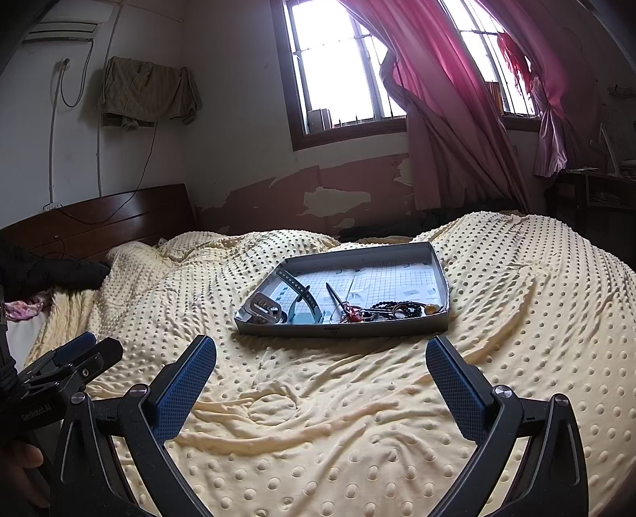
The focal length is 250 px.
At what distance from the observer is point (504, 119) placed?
0.876 m

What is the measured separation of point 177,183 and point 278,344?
64.29 inches

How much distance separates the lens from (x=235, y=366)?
0.319m

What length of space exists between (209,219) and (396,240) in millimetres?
1304

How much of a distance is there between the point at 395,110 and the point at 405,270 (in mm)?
1097

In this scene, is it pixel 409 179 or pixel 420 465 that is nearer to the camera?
pixel 420 465

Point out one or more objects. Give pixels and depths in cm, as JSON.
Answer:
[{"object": "dark pen-like stick", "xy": [335, 297], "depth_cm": 43.6}]

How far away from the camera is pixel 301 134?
1.295 meters

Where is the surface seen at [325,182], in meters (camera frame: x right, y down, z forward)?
(0.039, -0.419, 1.339)

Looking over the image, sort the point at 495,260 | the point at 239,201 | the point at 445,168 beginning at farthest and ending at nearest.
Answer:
the point at 239,201 > the point at 445,168 > the point at 495,260

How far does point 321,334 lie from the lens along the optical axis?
0.349m

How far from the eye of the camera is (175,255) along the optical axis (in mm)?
930

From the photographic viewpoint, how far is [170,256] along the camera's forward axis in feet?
3.041

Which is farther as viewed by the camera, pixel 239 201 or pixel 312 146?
pixel 239 201

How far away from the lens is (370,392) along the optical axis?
22.7cm

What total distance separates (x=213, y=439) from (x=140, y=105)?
1.773 meters

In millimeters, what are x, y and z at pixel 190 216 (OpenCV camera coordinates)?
(-908, -302, 1599)

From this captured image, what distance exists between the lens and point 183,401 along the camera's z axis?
0.073 metres
